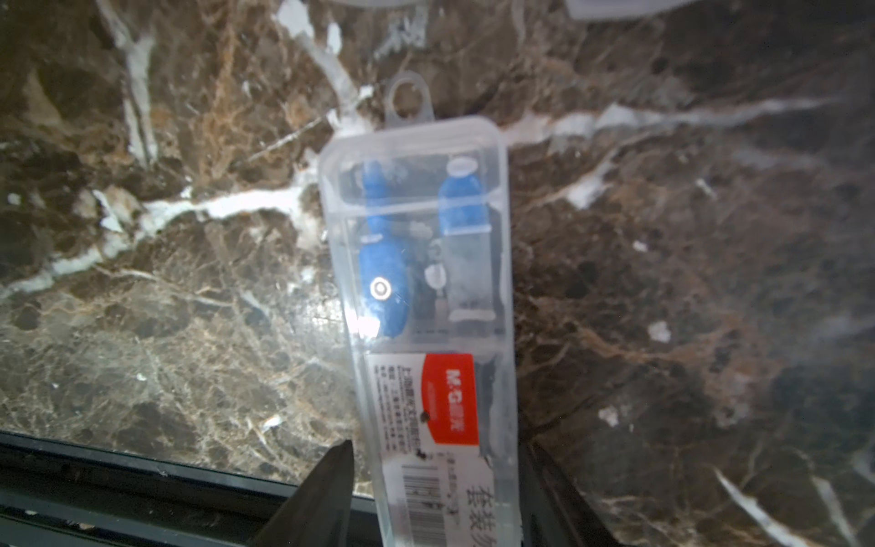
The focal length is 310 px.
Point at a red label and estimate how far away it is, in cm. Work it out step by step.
Position in the image: (448, 369)
Edge pixels: (446, 353), (452, 444)
Span in pixels = √((452 - 446)² + (444 - 353)²) = 91 px
Actual span ≈ 2.5 cm
Distance = focal length · actual span / span in pixels = 310 · 2.5 / 91 = 8.5 cm
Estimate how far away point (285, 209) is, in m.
0.089
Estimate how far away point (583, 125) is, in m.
0.070
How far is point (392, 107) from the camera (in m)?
0.076
